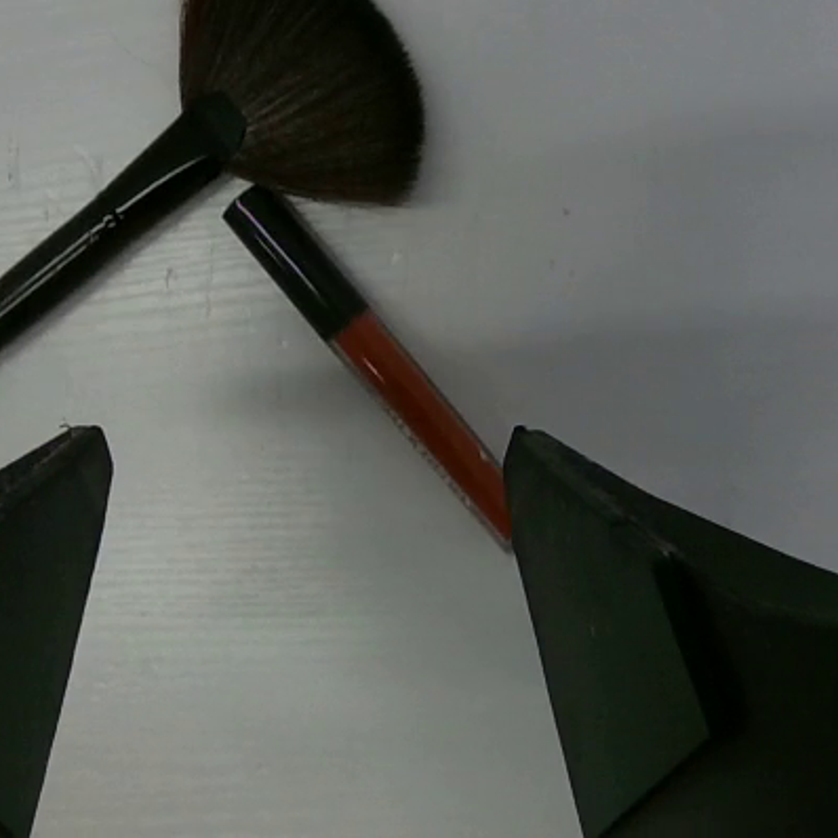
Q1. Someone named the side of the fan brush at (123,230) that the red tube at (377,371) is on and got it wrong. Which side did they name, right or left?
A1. left

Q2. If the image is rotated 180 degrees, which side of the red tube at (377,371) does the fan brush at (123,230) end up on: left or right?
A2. right

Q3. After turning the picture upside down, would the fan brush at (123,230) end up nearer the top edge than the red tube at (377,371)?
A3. no

